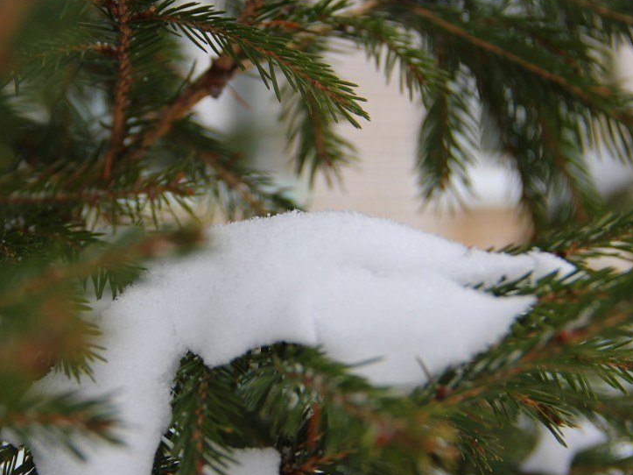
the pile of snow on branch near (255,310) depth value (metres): 0.283
